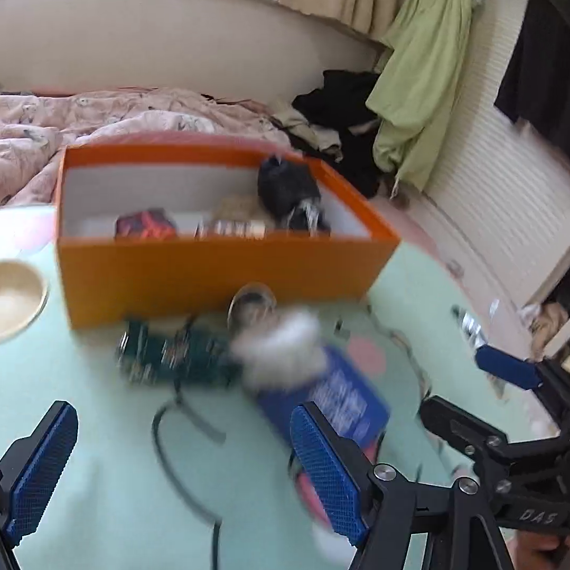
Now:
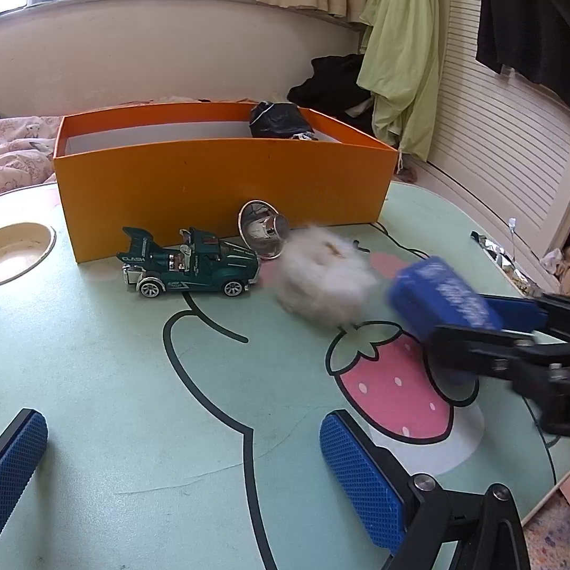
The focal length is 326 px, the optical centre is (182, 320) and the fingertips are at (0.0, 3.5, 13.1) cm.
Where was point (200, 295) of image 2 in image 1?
[187, 388]
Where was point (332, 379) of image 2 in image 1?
[290, 482]
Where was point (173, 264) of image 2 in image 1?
[166, 354]
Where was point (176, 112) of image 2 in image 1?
[183, 155]
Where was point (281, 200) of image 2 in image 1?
[275, 282]
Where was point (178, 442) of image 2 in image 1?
[158, 523]
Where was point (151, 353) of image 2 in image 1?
[140, 442]
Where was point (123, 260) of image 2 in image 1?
[119, 347]
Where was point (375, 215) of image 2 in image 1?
[363, 292]
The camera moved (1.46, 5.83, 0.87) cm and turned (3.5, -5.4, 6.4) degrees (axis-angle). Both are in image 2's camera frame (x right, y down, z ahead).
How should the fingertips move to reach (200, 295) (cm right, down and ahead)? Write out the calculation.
In image 1: (187, 388)
Lens distortion: small
With the camera's turn undone = (187, 388) rotated by (-3.5, 5.4, -6.4) degrees = (227, 407)
Shift in y = 407 - 295 = 112 px
Pixels from centre = 407 - 320 = 87 px
Depth = (focal length * move down - pixels from centre * move ahead) / shift = (326 * 5.83 - 87 * 0.87) / 112 = (1900.58 - 75.69) / 112 = 1824.89 / 112 = 16.3 cm
Right of the camera = (x - centre x) * depth / focal length = (200 - 182) * 16.3 / 326 = 0.9 cm
Down from the camera = (y - centre y) * depth / focal length = (295 - 320) * 16.3 / 326 = -1.2 cm
Offset = (right, down, depth) - fingertips = (0.9, -1.2, 16.3) - (0.0, 3.5, 13.1) = (0.9, -4.7, 3.2) cm
Between the fingers? no
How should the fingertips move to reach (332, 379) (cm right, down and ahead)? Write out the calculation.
In image 1: (290, 482)
Lens distortion: too large to triangulate
Estimated depth: about 13.0 cm
Right of the camera: about 6.5 cm
Down from the camera: about 2.6 cm
Offset = (right, down, depth) - fingertips = (6.5, 2.6, 13.0) - (0.0, 3.5, 13.1) = (6.5, -0.9, -0.1) cm
Between the fingers? no
